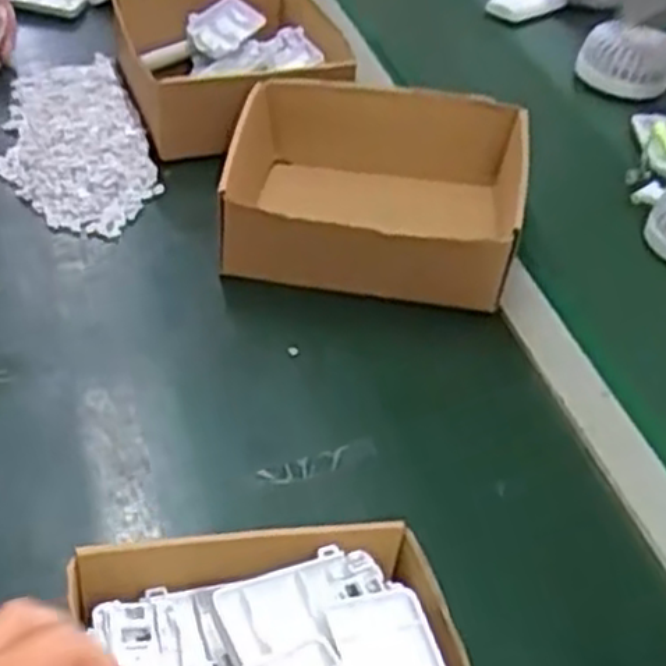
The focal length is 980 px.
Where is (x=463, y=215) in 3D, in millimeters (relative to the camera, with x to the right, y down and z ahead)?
(102, -93, 870)

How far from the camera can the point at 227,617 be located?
0.443 m

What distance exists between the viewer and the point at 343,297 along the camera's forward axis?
738 mm

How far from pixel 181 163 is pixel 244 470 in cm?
34.1

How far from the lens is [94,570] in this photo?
0.455 meters

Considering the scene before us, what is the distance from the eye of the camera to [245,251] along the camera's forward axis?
0.725 meters

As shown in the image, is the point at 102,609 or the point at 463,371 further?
the point at 463,371

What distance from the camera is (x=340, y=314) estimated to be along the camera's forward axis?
0.729 m

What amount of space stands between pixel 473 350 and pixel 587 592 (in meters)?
0.200

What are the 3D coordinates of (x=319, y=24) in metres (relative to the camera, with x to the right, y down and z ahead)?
(-0.019, -0.285, 0.997)

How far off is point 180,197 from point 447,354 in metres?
0.274

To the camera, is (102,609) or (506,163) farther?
(506,163)

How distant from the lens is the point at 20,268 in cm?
72.5

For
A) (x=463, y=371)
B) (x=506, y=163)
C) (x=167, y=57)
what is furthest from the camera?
(x=167, y=57)

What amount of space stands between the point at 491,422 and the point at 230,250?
0.225 meters

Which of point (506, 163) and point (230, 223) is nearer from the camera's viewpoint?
point (230, 223)

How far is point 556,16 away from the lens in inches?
46.14

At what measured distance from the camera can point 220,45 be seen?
95.3 centimetres

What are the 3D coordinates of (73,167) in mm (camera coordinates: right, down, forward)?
(-211, -132, 800)

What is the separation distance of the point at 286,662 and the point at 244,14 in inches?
27.68

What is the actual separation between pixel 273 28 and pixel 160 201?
0.249m

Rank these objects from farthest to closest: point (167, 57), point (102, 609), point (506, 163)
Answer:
1. point (167, 57)
2. point (506, 163)
3. point (102, 609)

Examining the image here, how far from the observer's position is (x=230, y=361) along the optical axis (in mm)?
675
